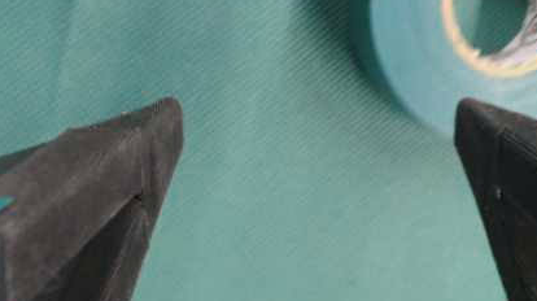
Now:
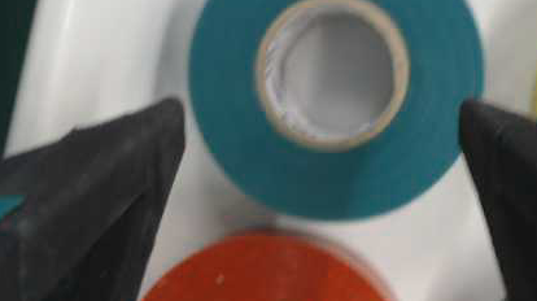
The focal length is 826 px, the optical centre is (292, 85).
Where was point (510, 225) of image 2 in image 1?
on the gripper
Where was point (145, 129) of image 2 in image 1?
on the gripper
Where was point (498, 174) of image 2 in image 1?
on the gripper
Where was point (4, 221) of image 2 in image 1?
on the gripper
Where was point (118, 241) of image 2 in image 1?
on the gripper
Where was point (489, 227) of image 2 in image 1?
on the gripper
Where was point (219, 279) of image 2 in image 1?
out of view
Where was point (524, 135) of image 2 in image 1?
on the gripper
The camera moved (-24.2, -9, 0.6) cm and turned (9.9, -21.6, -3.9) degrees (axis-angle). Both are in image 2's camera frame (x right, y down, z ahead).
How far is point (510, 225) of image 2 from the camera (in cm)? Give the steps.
In image 1: it moves with the camera, so can't triangulate
Estimated depth ≈ 12.3 cm
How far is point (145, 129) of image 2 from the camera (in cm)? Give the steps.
In image 1: it moves with the camera, so can't triangulate
Estimated depth ≈ 13.8 cm
